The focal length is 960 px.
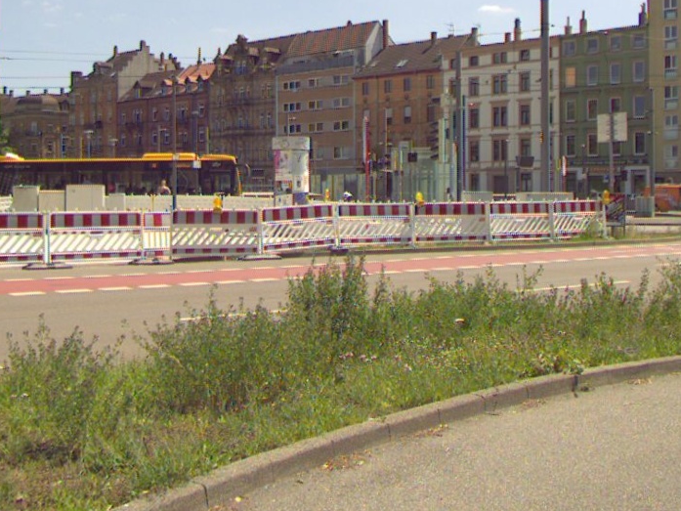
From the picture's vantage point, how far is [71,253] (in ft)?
61.8

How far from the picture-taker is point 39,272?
1538cm

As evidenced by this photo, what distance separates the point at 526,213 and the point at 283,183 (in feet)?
22.3

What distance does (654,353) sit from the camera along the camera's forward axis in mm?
7948

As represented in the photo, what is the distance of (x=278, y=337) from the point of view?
621cm

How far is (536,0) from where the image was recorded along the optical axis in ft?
99.8

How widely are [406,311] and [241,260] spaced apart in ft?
32.5

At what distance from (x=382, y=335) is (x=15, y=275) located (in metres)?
8.53

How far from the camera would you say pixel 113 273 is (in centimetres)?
1528

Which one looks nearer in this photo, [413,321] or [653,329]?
[413,321]

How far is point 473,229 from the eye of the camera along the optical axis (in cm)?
2449

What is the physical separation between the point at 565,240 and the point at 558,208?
3666 millimetres

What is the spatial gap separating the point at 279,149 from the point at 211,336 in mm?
21844

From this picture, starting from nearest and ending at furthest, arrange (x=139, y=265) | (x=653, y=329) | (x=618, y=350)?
(x=618, y=350)
(x=653, y=329)
(x=139, y=265)

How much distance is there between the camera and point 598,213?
90.7 feet

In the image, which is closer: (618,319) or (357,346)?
(357,346)

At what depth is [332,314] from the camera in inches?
324

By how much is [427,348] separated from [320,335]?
0.83 meters

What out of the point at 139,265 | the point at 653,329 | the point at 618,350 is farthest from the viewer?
the point at 139,265

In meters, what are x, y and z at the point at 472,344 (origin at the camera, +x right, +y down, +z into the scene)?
(0.94, 0.61, 7.28)

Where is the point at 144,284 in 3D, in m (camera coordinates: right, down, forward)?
(-2.89, 0.41, 13.89)

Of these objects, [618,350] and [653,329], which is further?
[653,329]

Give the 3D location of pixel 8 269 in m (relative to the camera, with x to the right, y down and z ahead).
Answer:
(-5.69, 0.23, 15.99)
